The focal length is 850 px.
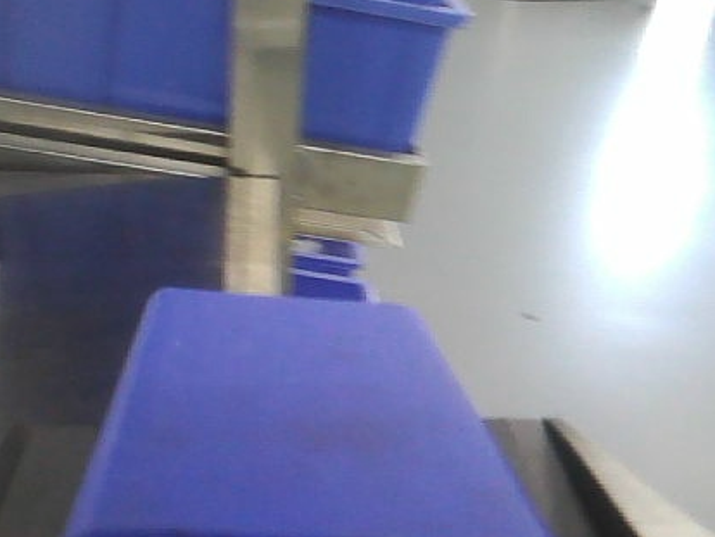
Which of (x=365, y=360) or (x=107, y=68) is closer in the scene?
(x=365, y=360)

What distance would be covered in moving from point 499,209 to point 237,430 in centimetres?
246.3

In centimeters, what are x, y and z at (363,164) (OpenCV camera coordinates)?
(0.6, -10.1, 83.1)

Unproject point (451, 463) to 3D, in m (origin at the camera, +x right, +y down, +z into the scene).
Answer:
(0.009, 0.018, 0.082)

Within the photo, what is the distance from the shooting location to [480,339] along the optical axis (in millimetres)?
1930

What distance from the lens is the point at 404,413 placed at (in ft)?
0.296

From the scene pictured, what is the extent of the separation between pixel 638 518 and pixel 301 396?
36 mm

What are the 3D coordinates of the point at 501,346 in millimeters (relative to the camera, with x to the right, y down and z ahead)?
(314, 170, 1916)

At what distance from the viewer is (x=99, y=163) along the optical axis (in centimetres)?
77.3

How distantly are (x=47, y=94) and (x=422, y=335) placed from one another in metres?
0.771

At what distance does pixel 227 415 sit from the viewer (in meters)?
0.086

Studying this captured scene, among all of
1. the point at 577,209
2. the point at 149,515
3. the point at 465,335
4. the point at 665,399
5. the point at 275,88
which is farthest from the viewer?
the point at 577,209

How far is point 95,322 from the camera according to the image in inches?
21.70

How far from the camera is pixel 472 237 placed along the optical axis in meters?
2.346

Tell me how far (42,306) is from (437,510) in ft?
1.756

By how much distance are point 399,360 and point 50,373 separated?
1.460 ft

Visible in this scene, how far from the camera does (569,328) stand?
78.64 inches

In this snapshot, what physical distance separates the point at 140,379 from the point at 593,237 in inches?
94.20

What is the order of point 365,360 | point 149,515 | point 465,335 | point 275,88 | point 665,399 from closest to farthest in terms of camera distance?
point 149,515 → point 365,360 → point 275,88 → point 665,399 → point 465,335

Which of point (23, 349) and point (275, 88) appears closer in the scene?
point (23, 349)

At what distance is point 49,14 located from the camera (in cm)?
76.1

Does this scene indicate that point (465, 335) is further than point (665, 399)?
Yes

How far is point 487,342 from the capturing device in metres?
1.919
